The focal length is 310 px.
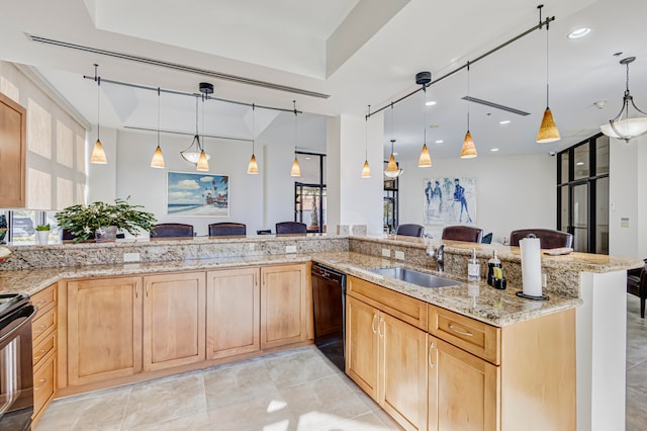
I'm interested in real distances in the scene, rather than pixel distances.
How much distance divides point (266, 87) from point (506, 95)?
10.4 feet

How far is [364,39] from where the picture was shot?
253 centimetres

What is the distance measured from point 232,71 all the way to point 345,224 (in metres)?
2.41

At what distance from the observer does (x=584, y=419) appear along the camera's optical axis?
1510 mm

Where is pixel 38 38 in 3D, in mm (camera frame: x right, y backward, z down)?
(-2255, -2424, -1398)

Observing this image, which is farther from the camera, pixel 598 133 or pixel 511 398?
pixel 598 133

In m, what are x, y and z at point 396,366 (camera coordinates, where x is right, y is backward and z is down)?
(0.45, -1.88, 0.93)

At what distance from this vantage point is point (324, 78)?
10.4 feet

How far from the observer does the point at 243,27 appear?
9.22 feet

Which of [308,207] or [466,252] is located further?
[308,207]

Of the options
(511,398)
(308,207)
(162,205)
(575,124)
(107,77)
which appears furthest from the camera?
(308,207)

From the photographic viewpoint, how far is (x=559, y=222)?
7.93 meters

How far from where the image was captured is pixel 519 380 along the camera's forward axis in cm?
134

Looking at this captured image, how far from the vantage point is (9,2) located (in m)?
2.02

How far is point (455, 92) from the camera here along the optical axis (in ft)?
12.9

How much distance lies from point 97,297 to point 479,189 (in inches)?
360

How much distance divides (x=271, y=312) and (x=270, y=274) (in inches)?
13.6

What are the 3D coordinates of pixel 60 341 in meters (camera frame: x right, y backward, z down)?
(-1.84, -2.14, 0.88)

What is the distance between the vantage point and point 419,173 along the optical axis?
9328 mm

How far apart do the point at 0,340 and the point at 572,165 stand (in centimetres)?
962

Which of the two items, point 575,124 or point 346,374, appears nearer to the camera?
point 346,374

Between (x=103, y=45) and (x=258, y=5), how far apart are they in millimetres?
1332

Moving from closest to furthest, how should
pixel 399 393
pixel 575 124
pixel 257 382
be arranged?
pixel 399 393 < pixel 257 382 < pixel 575 124
